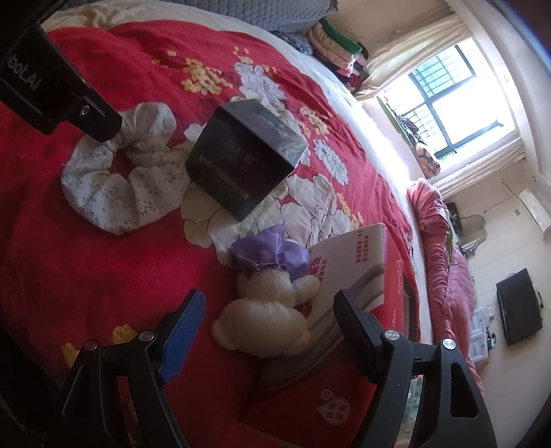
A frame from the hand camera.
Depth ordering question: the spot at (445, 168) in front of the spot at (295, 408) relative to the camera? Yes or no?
no
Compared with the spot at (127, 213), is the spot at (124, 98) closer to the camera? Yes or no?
no
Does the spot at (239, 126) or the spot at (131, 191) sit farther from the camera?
the spot at (239, 126)
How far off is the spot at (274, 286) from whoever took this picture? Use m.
~0.136m
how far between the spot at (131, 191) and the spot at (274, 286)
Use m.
~0.114m
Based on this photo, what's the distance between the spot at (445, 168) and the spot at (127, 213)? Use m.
~3.501m
